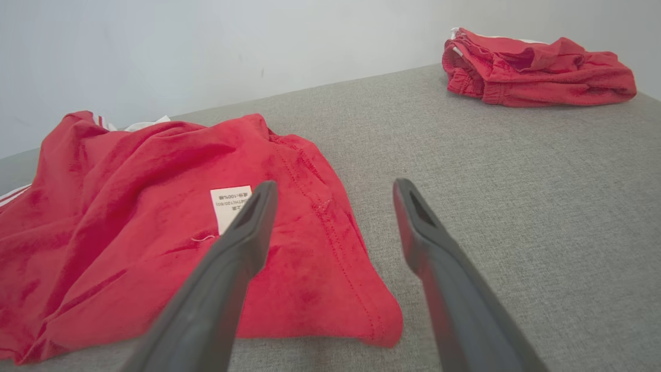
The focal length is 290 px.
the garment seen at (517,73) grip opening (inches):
2.2
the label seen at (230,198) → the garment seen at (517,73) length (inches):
10.8
